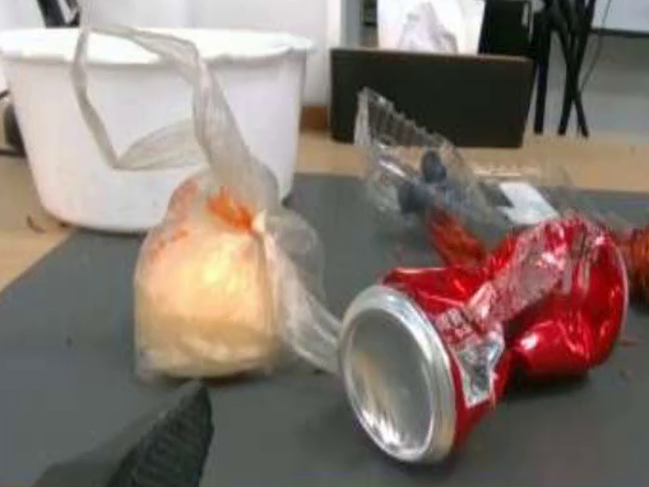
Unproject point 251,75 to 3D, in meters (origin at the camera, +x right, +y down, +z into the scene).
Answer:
(-0.045, -0.080, 0.423)

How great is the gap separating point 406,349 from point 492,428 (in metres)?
0.064

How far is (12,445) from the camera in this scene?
25.4 centimetres

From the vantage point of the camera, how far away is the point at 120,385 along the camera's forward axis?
289 mm

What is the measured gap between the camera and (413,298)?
22.1 centimetres

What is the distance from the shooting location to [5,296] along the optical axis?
365 mm

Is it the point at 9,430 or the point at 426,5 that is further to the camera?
the point at 426,5

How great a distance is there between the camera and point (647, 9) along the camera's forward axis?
236.1 centimetres

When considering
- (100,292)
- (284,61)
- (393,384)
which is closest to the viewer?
(393,384)

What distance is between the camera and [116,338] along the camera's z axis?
1.066 feet

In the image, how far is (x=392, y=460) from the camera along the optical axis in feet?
0.786

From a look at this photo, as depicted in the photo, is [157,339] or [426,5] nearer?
[157,339]

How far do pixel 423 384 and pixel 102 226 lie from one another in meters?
0.295

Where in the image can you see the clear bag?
(208, 244)

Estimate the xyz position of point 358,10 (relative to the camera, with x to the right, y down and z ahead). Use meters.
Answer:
(0.051, -0.234, 0.865)

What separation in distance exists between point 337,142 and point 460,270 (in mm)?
498

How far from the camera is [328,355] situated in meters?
0.278

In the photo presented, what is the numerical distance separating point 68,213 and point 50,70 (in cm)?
7.8

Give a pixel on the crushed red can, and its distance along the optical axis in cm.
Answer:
[483,337], 22.2 cm
